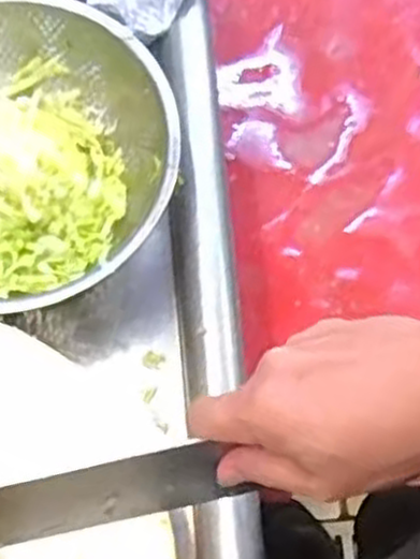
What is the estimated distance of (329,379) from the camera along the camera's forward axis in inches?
14.12

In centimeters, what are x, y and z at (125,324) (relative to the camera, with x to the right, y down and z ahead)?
(-6.6, 3.6, 64.3)

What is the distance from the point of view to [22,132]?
626mm

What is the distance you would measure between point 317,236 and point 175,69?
0.327 metres

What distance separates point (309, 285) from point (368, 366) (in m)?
0.583

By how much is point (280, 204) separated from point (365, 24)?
0.262 meters

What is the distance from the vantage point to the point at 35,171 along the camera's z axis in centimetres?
62.2

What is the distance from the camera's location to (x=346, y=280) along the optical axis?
95.1 centimetres

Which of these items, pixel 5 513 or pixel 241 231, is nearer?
pixel 5 513

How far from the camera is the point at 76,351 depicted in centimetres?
63.0

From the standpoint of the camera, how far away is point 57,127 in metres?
0.658

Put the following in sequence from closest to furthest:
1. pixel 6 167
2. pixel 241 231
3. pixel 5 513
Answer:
pixel 5 513 < pixel 6 167 < pixel 241 231

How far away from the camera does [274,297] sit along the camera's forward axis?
0.923 m

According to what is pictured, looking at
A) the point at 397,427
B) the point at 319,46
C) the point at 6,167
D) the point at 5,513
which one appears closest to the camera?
the point at 397,427

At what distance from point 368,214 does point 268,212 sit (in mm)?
117

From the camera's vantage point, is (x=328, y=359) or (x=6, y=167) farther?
(x=6, y=167)

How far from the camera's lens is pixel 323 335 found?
0.386 metres

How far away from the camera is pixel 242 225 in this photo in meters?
0.958

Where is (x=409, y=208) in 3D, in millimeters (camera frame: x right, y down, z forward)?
(230, -80, 973)

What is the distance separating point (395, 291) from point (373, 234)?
7.0cm

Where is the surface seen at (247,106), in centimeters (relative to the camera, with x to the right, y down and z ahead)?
(4.5, -20.8, 103.7)

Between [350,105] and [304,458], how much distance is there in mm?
743

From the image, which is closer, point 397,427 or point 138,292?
point 397,427
